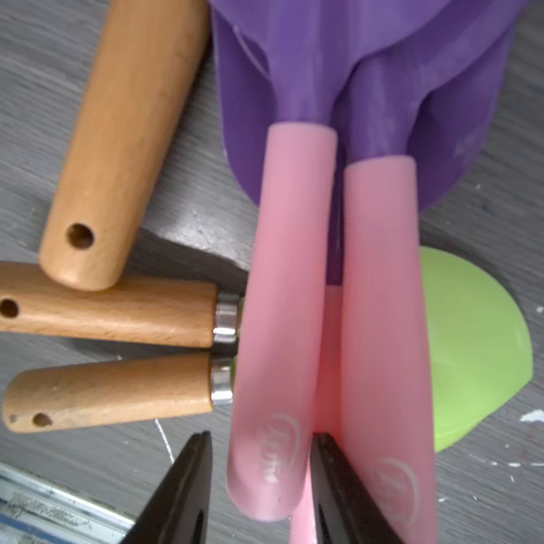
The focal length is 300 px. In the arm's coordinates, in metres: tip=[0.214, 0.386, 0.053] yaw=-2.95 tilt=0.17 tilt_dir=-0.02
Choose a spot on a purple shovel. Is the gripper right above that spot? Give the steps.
Purple shovel: at (311, 38)
Going straight down, the gripper lands at: (285, 360)
Error right in the image ~ 0.005 m
Error up in the image ~ 0.102 m
Image right, in the arm's axes = (cos(yaw), sin(yaw)) = (cos(-2.95), sin(-2.95)) = (-0.982, -0.190)
Image up, in the arm's axes = (-sin(yaw), cos(yaw)) = (0.190, -0.982)
Move = error right * image right + error up * image up = 0.005 * (-0.982, -0.190) + 0.102 * (0.190, -0.982) = (0.014, -0.101) m
New position = tip + move = (0.214, 0.386) + (0.014, -0.101) = (0.228, 0.285) m
Distance to move = sqrt(0.014**2 + (-0.101)**2) = 0.102 m
Lined up (within 0.02 m)? 0.102 >= 0.02, so no
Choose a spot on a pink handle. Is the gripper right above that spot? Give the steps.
Pink handle: at (304, 157)
Going straight down, the gripper lands at: (285, 360)
Error right in the image ~ 0.006 m
Error up in the image ~ 0.079 m
Image right, in the arm's axes = (cos(yaw), sin(yaw)) = (cos(-2.95), sin(-2.95)) = (-0.982, -0.190)
Image up, in the arm's axes = (-sin(yaw), cos(yaw)) = (0.190, -0.982)
Move = error right * image right + error up * image up = 0.006 * (-0.982, -0.190) + 0.079 * (0.190, -0.982) = (0.009, -0.079) m
New position = tip + move = (0.214, 0.386) + (0.009, -0.079) = (0.223, 0.307) m
Distance to move = sqrt(0.009**2 + (-0.079)**2) = 0.080 m
Lined up (within 0.02 m)? 0.080 >= 0.02, so no
